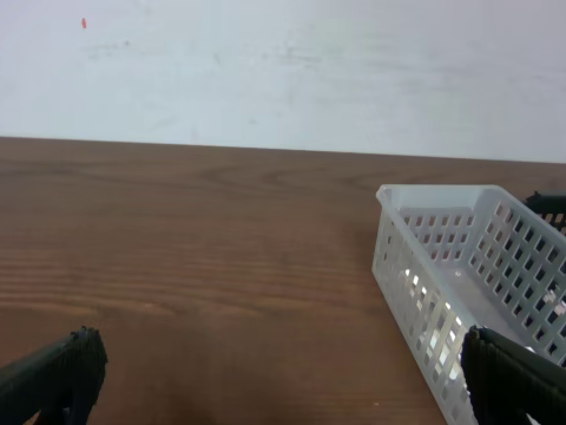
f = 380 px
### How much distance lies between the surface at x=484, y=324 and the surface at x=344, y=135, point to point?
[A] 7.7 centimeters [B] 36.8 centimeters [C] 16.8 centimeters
B

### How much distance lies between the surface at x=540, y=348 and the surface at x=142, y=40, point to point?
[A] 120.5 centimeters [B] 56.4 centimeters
B

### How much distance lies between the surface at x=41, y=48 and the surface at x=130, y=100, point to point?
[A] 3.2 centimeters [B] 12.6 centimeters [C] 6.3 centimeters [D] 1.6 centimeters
B

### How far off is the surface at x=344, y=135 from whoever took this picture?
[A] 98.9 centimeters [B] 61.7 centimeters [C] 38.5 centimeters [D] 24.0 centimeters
B

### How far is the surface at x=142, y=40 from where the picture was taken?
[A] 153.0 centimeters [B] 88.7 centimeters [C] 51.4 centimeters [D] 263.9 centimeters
C

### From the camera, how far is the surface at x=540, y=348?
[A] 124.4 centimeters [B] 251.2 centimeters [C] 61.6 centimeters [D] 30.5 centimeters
D

